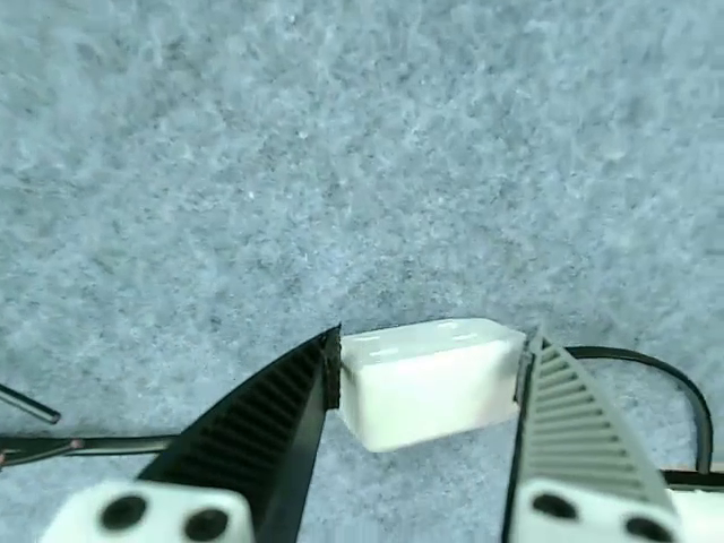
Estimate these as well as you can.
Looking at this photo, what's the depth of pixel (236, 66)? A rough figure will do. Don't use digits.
One hundred one millimetres

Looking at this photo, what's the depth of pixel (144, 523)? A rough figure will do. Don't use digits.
Seventy-one millimetres

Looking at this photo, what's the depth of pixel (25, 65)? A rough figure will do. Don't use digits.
Ninety-eight millimetres

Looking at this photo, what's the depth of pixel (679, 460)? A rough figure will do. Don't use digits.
Two hundred millimetres

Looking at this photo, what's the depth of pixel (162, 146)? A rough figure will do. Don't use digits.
One hundred eight millimetres

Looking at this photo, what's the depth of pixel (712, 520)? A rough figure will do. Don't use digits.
Two hundred two millimetres

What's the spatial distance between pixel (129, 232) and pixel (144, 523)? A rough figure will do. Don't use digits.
Seventy millimetres

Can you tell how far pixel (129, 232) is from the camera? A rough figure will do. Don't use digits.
One hundred nineteen millimetres

